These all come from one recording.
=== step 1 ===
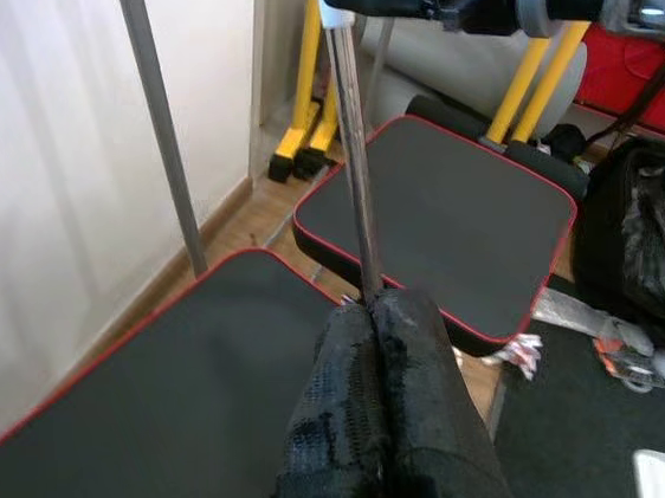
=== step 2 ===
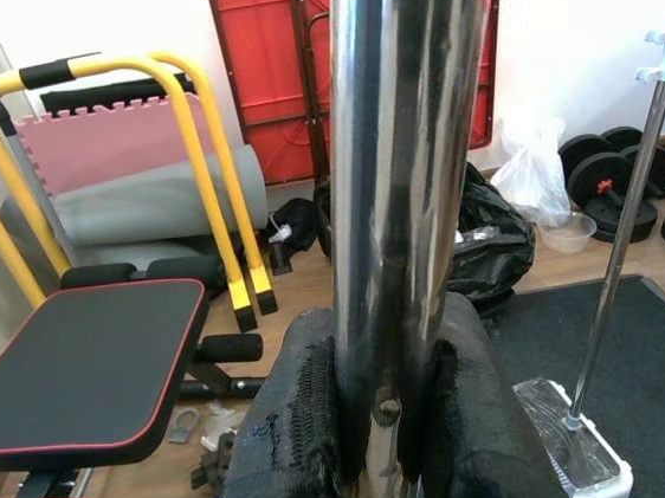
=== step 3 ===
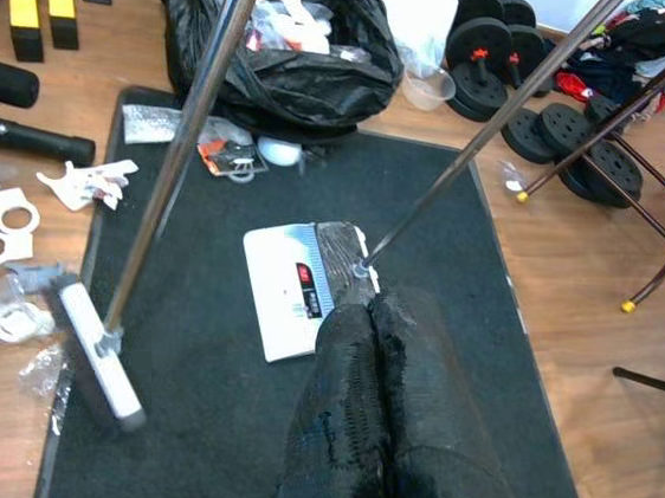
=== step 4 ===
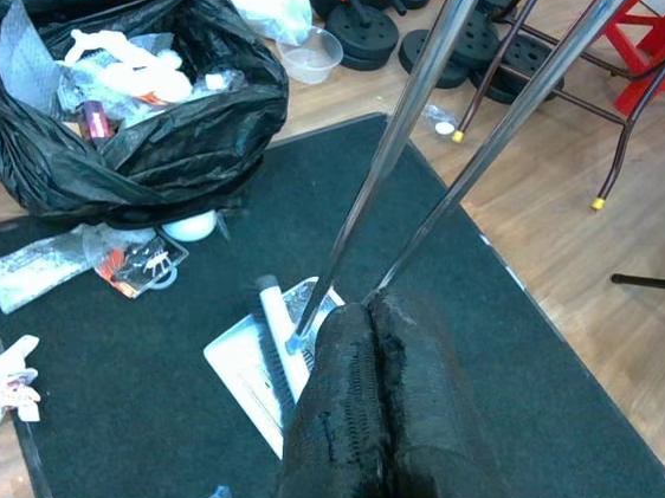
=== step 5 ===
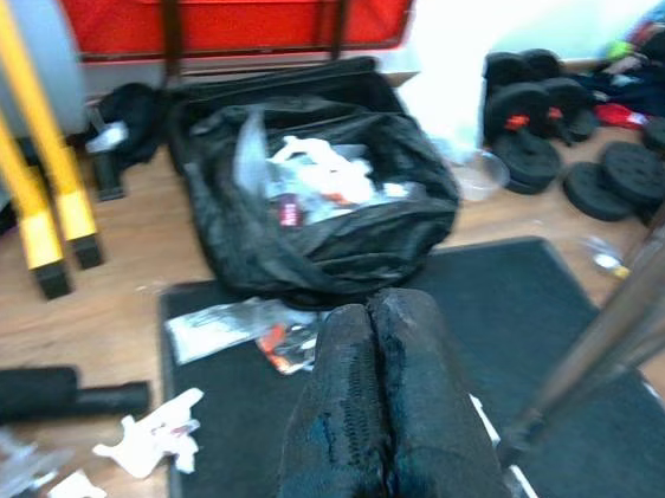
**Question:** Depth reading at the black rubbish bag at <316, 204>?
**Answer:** 92.4 cm

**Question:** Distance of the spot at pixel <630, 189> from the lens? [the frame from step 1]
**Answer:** 101.6 cm

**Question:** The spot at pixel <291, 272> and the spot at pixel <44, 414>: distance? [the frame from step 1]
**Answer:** 21.8 cm

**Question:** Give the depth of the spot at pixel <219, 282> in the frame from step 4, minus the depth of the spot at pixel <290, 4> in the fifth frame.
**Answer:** -23.2 cm

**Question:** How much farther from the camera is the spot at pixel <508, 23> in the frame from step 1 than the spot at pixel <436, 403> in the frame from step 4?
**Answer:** 19.3 cm

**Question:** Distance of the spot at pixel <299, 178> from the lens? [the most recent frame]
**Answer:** 92.5 cm

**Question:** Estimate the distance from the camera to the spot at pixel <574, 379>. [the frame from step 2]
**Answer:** 103.4 cm

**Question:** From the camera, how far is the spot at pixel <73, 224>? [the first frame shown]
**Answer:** 67.8 cm

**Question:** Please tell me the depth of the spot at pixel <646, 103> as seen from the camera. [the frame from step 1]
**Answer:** 125.2 cm

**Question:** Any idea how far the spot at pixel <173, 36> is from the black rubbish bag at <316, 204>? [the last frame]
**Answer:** 49.2 cm

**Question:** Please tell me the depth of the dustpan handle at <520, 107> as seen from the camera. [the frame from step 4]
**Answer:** 36.1 cm

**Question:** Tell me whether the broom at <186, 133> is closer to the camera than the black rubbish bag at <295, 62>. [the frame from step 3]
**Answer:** Yes

